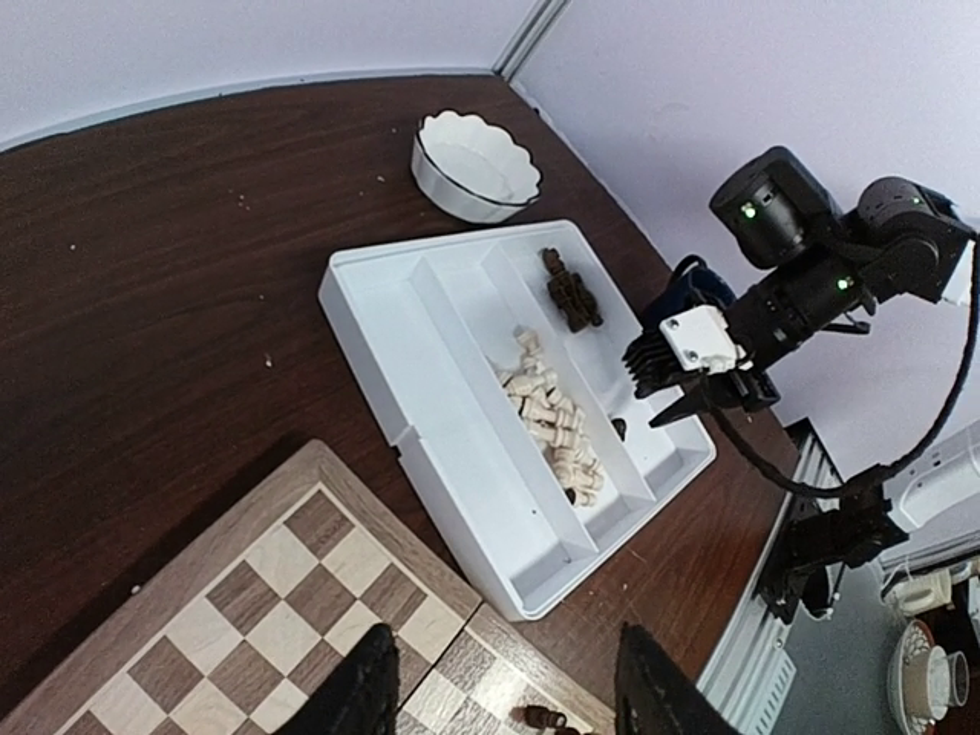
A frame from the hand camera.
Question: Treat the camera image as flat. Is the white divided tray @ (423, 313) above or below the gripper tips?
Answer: Above.

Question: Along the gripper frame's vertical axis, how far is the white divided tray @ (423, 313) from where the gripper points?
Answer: Down 1.2 inches.

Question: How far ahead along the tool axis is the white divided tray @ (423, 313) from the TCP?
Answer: 12.8 inches.

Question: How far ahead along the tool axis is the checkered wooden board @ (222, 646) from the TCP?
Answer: 2.9 inches.

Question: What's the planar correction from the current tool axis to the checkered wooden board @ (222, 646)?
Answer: Left 5.7 inches / down 4.9 inches.

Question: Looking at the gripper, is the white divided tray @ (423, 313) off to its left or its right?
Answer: Left.

